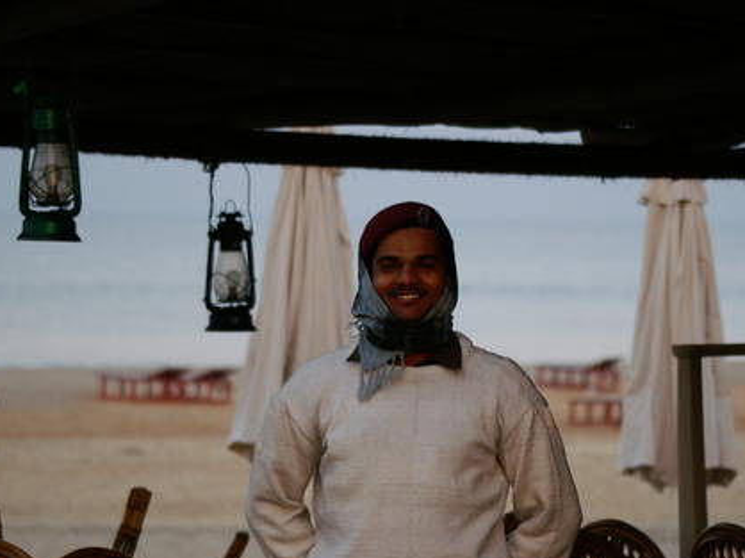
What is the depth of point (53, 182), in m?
9.04
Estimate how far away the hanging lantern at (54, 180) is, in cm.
910.5
